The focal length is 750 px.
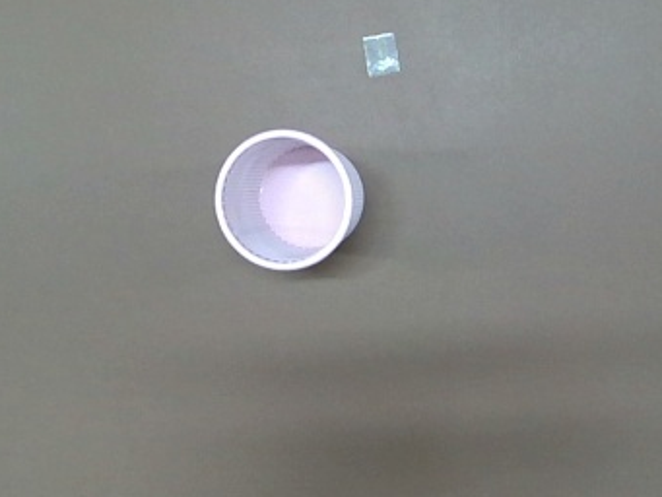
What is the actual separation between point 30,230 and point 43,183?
1.55 inches

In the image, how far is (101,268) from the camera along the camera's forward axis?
0.60 m

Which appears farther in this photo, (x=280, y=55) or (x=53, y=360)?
(x=53, y=360)

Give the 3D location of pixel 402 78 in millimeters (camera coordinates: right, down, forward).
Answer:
(53, -125, 554)

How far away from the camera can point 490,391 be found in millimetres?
570

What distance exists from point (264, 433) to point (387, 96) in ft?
0.92

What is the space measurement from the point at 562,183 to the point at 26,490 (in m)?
0.50

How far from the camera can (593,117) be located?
537 mm

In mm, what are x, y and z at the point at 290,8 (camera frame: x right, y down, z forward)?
(-30, -177, 560)

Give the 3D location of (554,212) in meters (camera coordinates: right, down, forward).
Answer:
(0.165, -0.027, 0.549)

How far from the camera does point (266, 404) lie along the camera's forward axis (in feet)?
1.96

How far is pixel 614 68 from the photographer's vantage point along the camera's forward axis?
53.1cm

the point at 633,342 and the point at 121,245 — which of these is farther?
the point at 121,245

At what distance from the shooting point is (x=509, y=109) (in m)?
0.55

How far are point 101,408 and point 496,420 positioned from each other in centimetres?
31.6

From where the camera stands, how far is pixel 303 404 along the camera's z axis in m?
0.59

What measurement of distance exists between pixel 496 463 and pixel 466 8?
1.126 ft

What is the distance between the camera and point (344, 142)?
0.56m

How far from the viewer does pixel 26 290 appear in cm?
61.6

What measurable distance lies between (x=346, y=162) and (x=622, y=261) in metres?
0.22
